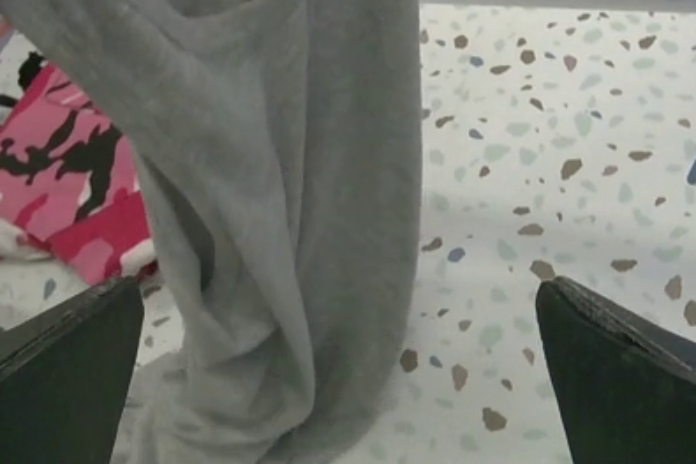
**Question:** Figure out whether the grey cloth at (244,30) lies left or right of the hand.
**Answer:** left

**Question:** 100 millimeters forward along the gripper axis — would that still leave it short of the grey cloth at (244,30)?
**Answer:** yes

